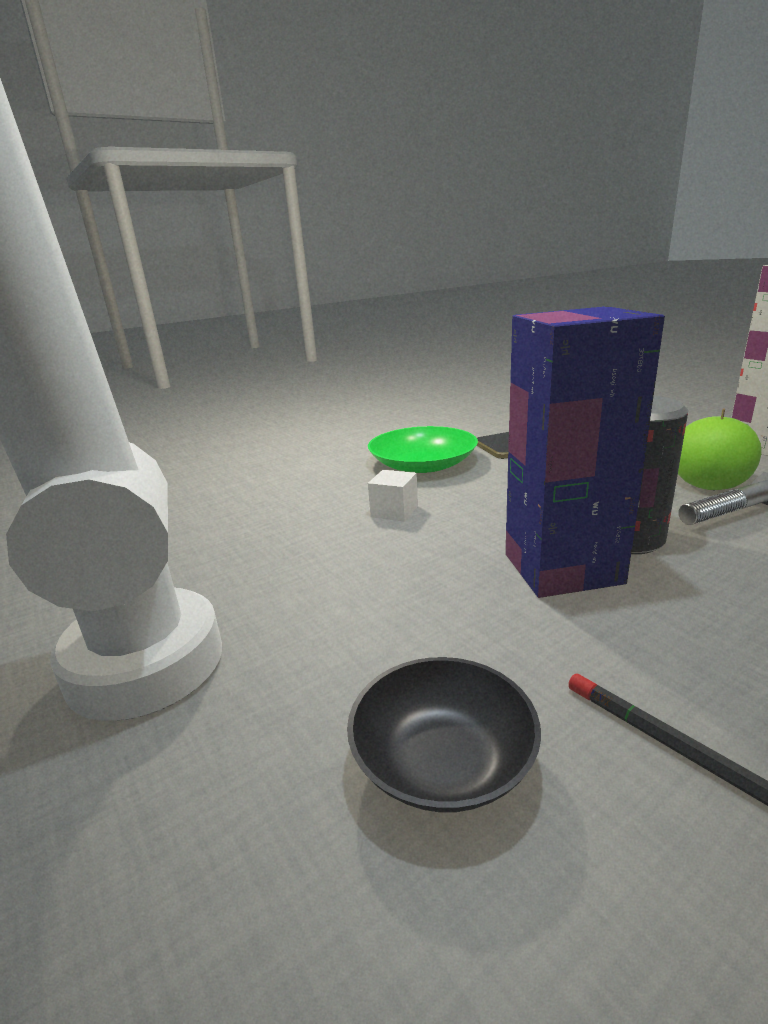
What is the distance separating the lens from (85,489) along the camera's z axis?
280mm

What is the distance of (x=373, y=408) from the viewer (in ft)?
3.148

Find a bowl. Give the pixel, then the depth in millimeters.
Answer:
[444,733], 304 millimeters

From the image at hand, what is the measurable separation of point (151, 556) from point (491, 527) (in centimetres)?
32.2

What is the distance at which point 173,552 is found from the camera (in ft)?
1.729

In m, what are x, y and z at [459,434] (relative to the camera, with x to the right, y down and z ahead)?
(0.098, -0.101, 0.718)

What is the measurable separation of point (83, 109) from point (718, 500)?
161.0cm

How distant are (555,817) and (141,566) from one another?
0.247 m

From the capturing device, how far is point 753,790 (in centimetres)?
25.8

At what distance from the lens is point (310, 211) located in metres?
2.889

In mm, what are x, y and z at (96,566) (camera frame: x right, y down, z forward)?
(-155, 29, 297)

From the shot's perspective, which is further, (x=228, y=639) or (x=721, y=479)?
(x=721, y=479)

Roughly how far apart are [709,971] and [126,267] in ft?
9.595

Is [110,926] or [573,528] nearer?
[110,926]

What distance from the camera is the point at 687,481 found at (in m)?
0.569

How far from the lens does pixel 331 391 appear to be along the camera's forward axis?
1101mm

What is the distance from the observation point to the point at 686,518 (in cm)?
49.3

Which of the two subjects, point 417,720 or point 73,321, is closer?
point 73,321
